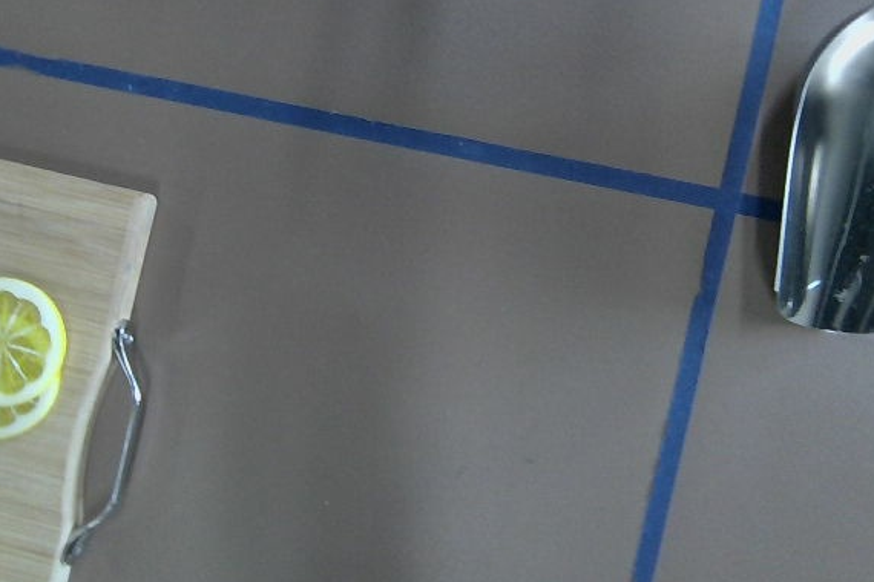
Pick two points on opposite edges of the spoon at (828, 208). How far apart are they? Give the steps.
Actual span ≈ 12.7 cm
Edges: (828, 42), (828, 330)
Apparent span = 330 - 42 = 288 px
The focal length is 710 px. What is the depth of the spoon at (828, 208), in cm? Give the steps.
Depth = focal length × actual span / apparent span = 710 × 12.7 / 288 = 31.3 cm
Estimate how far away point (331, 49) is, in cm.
34.0
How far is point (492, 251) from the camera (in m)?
0.335
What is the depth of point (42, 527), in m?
0.331
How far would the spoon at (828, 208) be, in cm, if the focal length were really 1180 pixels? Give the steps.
Depth = focal length × actual span / apparent span = 1180 × 12.7 / 288 = 52.0 cm
